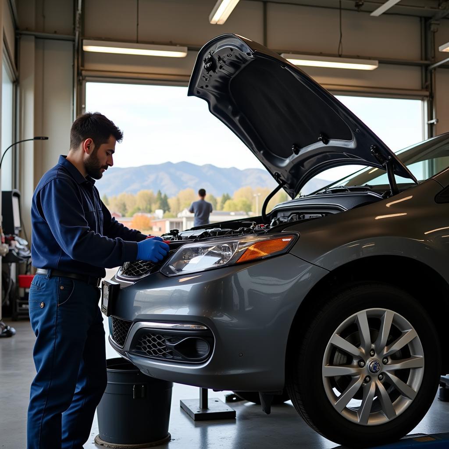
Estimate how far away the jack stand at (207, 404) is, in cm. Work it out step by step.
Edges: (182, 410), (232, 408)
Real size: about 26.1 cm
Apparent size = sqrt((232 - 182)^2 + (410 - 408)^2) = 50 px
Focal length: about 540 px
Depth = focal length * real size / apparent size = 540 * 26.1 / 50 = 281.9 cm
